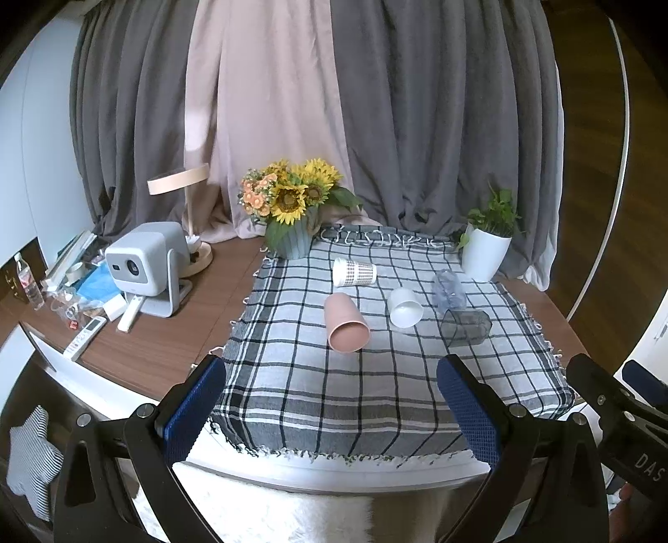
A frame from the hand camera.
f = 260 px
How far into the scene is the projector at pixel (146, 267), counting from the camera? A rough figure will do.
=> 41 centimeters
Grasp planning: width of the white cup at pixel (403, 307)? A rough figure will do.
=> 6 centimeters
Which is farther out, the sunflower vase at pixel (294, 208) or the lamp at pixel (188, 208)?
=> The lamp
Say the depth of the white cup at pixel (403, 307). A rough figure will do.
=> 49 centimeters
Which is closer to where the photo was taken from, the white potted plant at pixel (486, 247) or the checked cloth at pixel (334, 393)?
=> The checked cloth
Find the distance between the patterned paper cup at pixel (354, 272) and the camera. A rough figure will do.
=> 59 centimeters
